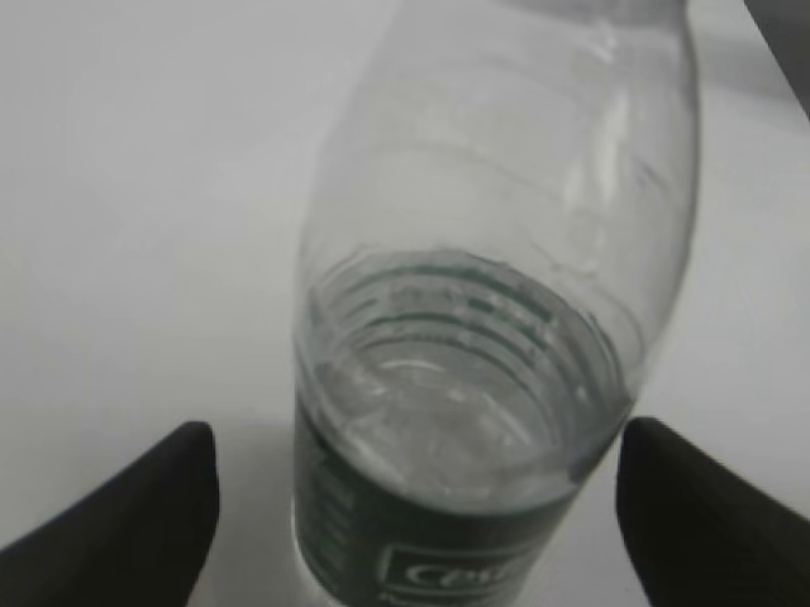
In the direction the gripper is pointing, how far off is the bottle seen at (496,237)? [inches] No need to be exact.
Roughly 6 in.
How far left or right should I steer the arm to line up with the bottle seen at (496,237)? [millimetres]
About 36 mm right, I think.
